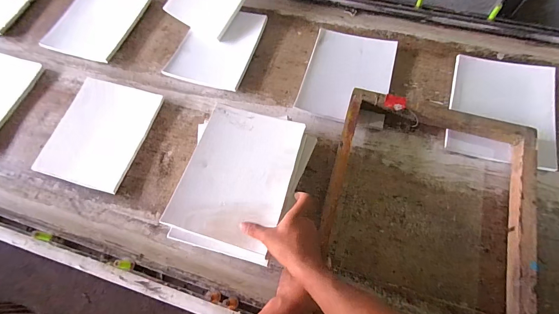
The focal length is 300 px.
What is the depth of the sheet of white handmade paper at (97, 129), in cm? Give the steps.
Opposite edges: (124, 85), (71, 183)
Actual span: about 27.4 cm
Span in pixels = sqrt((124 - 71)^2 + (183 - 85)^2) = 111 px
Distance from the camera = focal length * actual span / span in pixels = 300 * 27.4 / 111 = 74.1 cm
